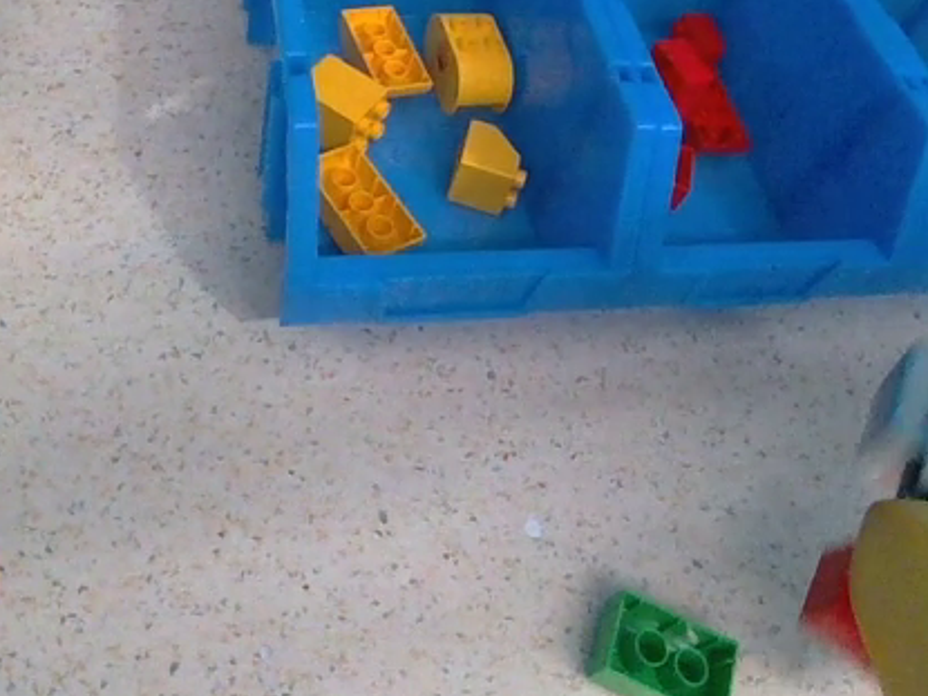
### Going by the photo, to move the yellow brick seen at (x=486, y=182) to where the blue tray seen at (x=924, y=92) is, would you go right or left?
Right.

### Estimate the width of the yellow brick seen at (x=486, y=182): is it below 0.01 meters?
No.

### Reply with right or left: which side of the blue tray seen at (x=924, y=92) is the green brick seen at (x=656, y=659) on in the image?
Left.

